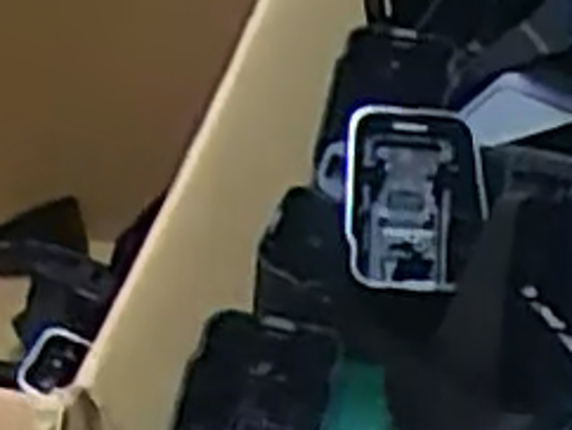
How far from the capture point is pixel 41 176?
916 millimetres

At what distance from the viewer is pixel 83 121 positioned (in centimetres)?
88.8

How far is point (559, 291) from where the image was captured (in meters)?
0.459

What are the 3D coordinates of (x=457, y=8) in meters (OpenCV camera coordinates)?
(0.069, -0.084, 0.593)

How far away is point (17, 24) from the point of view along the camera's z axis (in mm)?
851

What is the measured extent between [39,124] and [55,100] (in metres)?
0.022

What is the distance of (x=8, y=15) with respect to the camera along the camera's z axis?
847 mm

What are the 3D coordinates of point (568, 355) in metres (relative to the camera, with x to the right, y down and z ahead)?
(0.087, 0.044, 0.453)

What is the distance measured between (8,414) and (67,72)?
0.501m

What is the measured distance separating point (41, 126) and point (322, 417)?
498mm

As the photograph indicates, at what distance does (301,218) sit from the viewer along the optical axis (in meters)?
0.482

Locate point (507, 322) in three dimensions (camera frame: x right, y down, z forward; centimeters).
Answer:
(7.0, 3.4, 46.7)

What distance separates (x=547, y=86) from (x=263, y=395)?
0.532 ft

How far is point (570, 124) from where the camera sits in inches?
20.48

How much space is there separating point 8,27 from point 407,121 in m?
0.419

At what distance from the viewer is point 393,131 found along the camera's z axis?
19.34 inches

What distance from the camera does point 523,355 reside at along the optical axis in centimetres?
46.2
